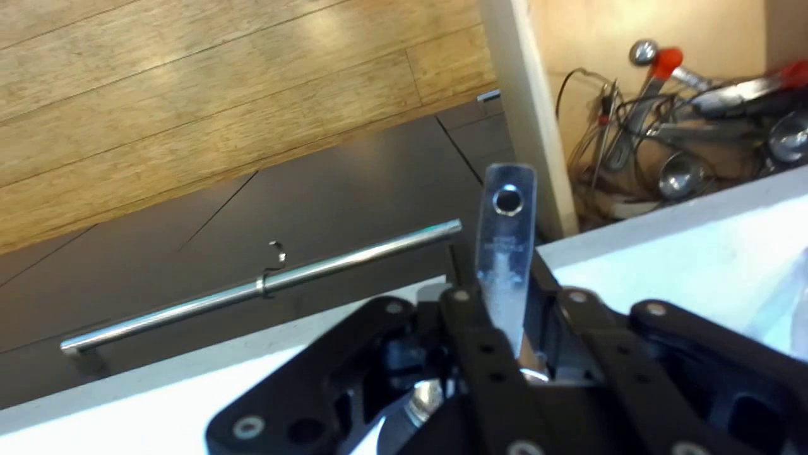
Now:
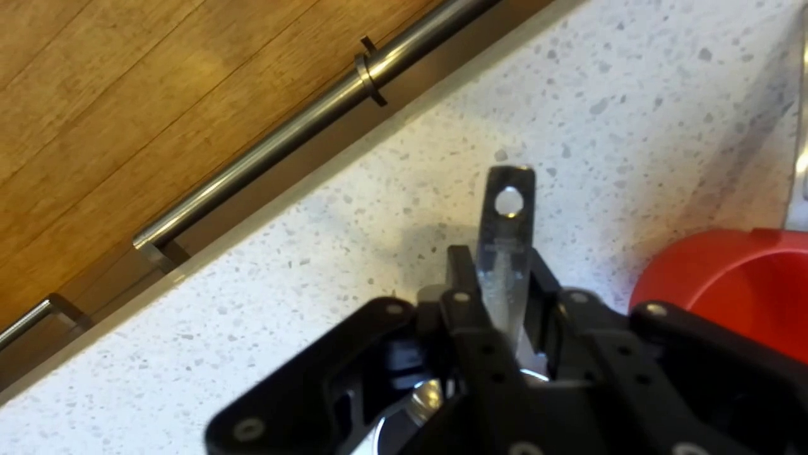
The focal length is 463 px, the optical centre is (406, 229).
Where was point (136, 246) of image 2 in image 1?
[63, 347]
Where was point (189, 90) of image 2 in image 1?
[134, 128]
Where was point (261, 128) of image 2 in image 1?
[193, 178]
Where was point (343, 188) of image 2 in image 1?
[220, 379]
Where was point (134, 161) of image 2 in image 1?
[55, 173]
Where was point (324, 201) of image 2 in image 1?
[206, 383]
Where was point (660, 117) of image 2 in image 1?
hidden
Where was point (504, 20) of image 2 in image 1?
[350, 284]
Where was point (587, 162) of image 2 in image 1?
hidden
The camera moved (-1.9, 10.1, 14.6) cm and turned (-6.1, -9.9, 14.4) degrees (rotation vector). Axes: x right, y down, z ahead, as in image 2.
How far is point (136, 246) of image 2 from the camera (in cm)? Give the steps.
Match in image 1: (63, 347)
Lens distortion: small
Corrected for the turn = (63, 347) rotated by (6.1, 9.9, -14.4) degrees = (208, 349)
Parallax in y = 349 - 246 = 103 px
Pixels from centre = 349 - 229 = 120 px
Depth = (focal length * move down - pixels from centre * move ahead) / parallax = (463 * 10.1 - 120 * 14.6) / 103 = (4676.3 - 1752) / 103 = 2924.3 / 103 = 28.4 cm
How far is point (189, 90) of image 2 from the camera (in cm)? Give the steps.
Match in image 1: (134, 128)
Lens distortion: small
Corrected for the turn = (134, 128) rotated by (6.1, 9.9, -14.4) degrees = (207, 144)
Parallax in y = 144 - 90 = 54 px
Pixels from centre = 144 - 229 = -85 px
Depth = (focal length * move down - pixels from centre * move ahead) / parallax = (463 * 10.1 - (-85) * 14.6) / 54 = (4676.3 - (-1241)) / 54 = 5917.3 / 54 = 109.6 cm
